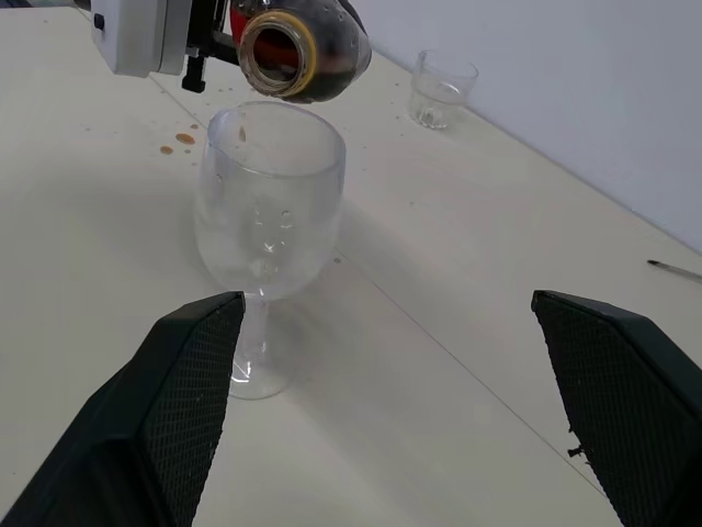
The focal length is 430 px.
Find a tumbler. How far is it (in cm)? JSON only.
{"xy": [442, 88], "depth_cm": 57.2}
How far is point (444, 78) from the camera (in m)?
0.573
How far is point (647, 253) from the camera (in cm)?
50.8
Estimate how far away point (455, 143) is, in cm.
57.8
